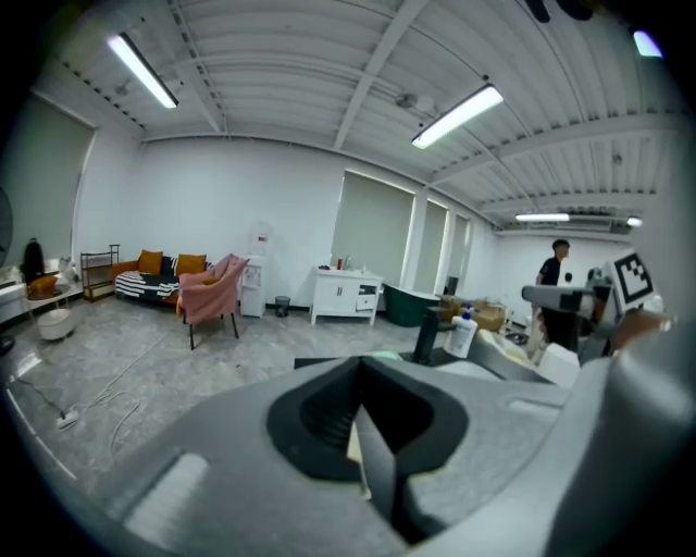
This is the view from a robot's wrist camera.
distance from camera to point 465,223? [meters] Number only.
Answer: 3.591
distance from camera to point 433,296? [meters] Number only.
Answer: 2.969
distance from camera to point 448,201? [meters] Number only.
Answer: 3.241
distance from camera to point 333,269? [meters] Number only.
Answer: 2.558
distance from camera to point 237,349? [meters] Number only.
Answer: 1.288
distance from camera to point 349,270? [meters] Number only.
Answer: 2.673
